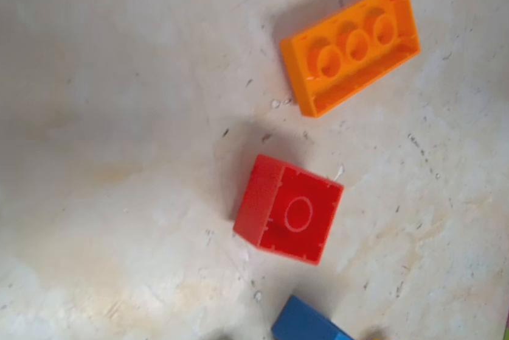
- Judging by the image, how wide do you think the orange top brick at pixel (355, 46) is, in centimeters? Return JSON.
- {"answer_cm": 3.1}
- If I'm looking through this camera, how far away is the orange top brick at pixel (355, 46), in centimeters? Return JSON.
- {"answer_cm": 17.2}
